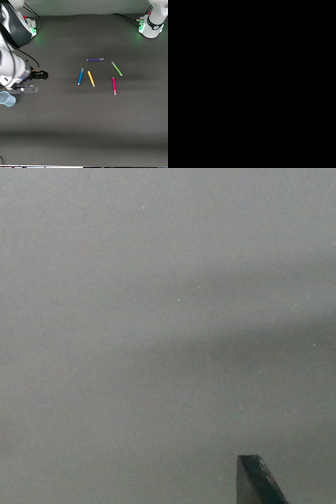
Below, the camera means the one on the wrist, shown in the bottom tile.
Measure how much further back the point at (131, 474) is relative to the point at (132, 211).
4.6 inches
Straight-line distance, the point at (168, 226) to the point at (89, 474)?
13.4 inches
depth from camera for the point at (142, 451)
24.2 inches
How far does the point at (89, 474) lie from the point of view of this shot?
24.4 inches
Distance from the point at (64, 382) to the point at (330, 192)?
15.0 inches
